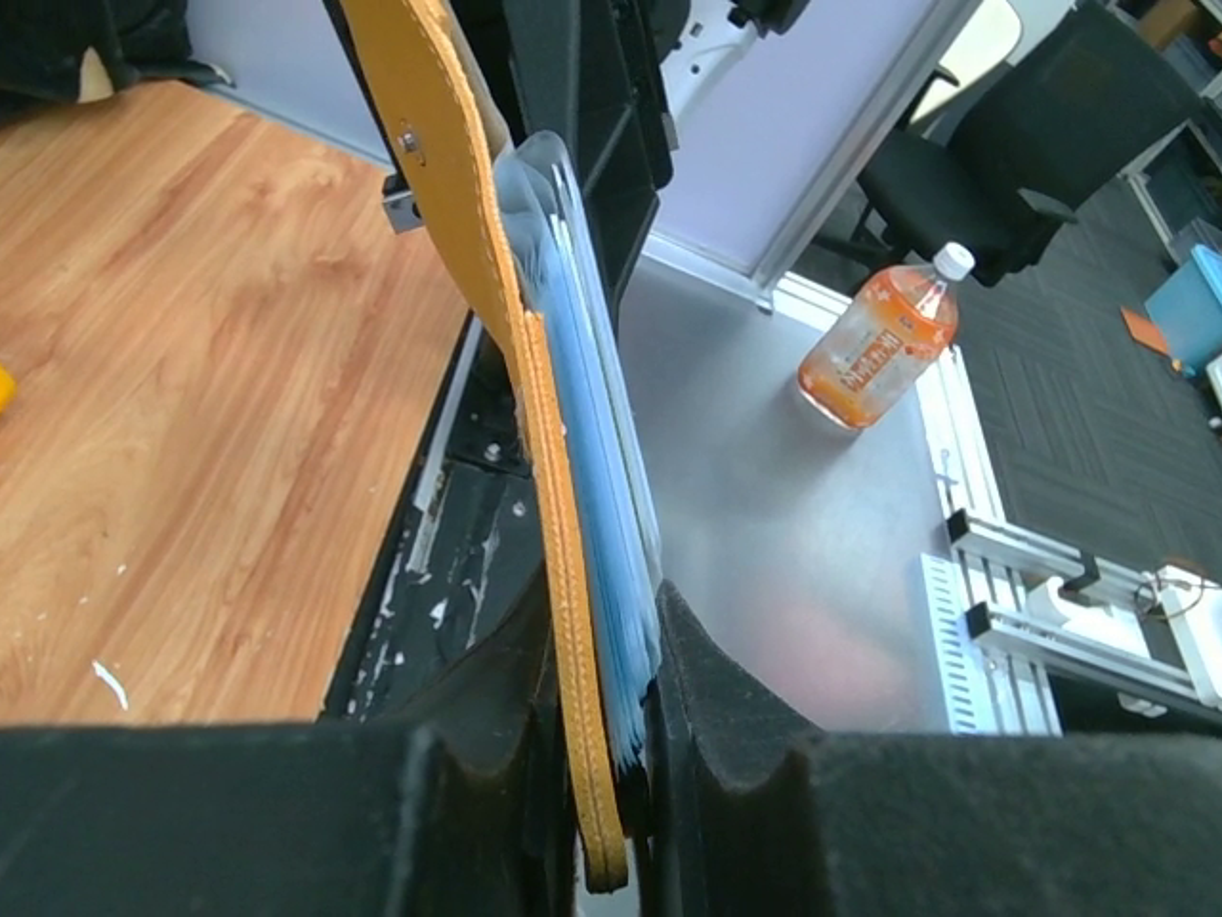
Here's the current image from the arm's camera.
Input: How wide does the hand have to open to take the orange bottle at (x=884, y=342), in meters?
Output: ~0.094 meters.
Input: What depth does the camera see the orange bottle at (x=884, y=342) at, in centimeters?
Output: ~76.8 centimeters.
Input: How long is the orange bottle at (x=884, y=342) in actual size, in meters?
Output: ~0.200 meters.
